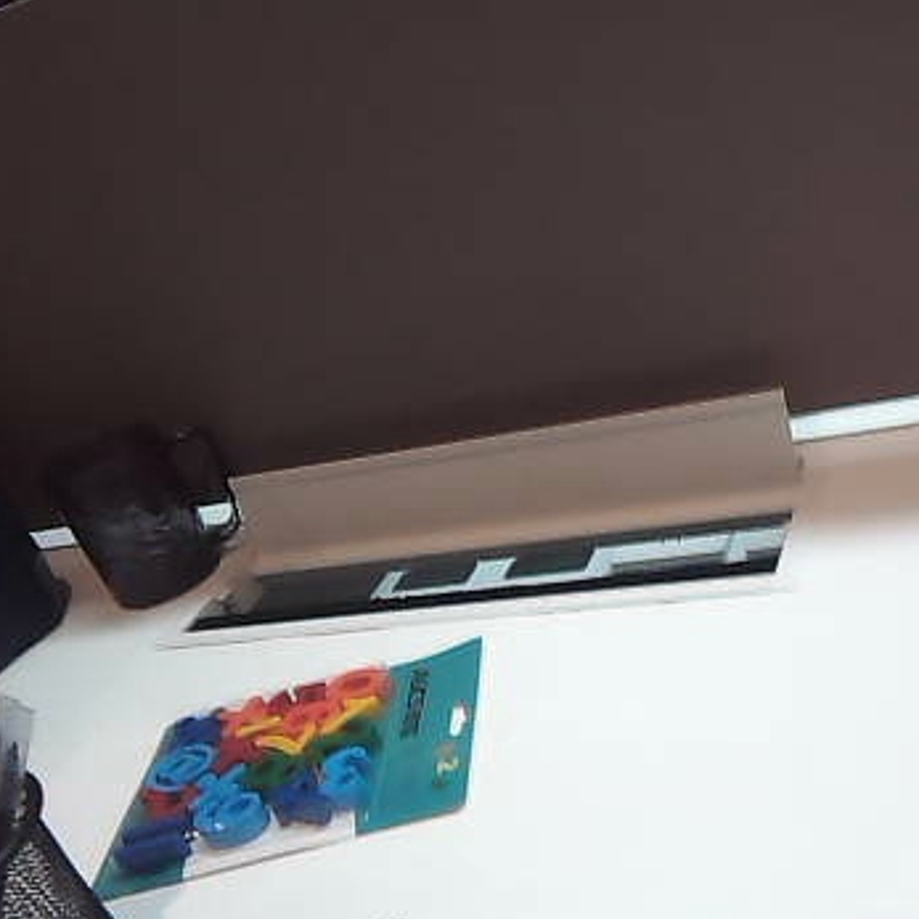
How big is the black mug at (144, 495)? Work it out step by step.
True size ≈ 10.8 cm
Edges: (114, 434), (190, 585)
Size in the image = √((190 - 114)² + (585 - 434)²) = 169 px
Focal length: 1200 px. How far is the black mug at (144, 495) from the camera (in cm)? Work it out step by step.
Distance from the camera = focal length · true size / size in the image = 1200 · 10.8 / 169 = 76.7 cm
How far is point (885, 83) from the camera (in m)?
0.56
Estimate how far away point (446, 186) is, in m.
0.65
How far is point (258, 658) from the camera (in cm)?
67.8
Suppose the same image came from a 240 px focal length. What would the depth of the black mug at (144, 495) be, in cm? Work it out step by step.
Distance from the camera = focal length · true size / size in the image = 240 · 10.8 / 169 = 15.3 cm
